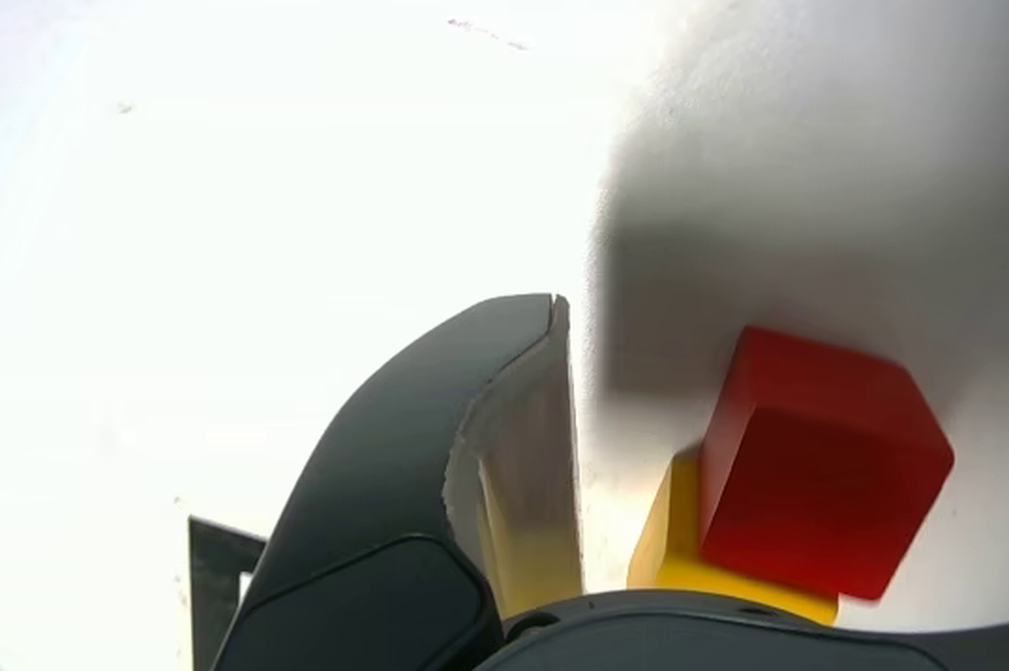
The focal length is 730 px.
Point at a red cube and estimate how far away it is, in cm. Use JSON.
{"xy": [822, 458], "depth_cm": 14.3}
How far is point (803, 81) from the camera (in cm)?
15.0
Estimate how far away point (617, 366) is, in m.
0.19
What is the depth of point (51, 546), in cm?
25.5
